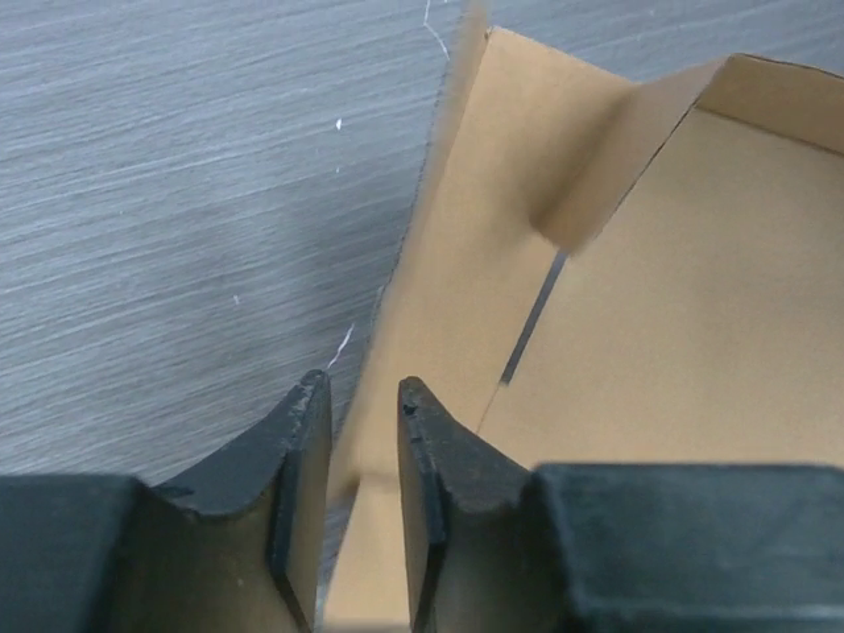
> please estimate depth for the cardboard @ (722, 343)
22.2 cm
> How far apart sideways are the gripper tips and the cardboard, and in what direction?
right 14.0 cm
